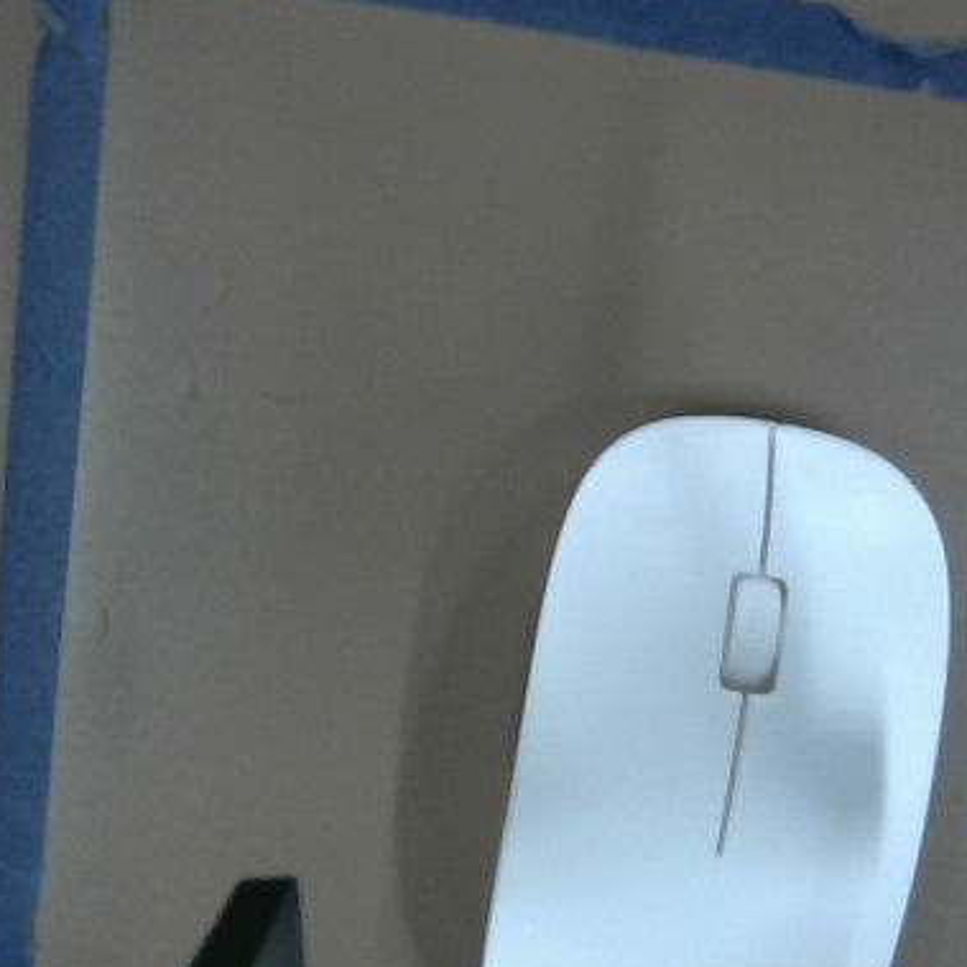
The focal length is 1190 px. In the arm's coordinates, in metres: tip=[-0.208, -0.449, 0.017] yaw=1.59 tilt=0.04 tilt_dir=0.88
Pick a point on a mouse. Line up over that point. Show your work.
Mouse: pixel (728, 738)
Spot straight below the gripper: (650, 880)
Gap right in the image ≈ 0.010 m
Gap up in the image ≈ 0.020 m
Image right, in the arm's axes = (cos(yaw), sin(yaw)) = (cos(1.59), sin(1.59)) = (-0.019, 1.000)
Image up, in the arm's axes = (-sin(yaw), cos(yaw)) = (-1.000, -0.019)
Move = gap right · image right + gap up · image up = 0.010 · (-0.019, 1.000) + 0.020 · (-1.000, -0.019) = (-0.020, 0.010) m
Target = tip + move = (-0.208, -0.449) + (-0.020, 0.010) = (-0.228, -0.439) m
Distance to move = √((-0.020)² + 0.010²) = 0.022 m
Already lined up (within 0.02 m)? 0.022 ≥ 0.02, so no
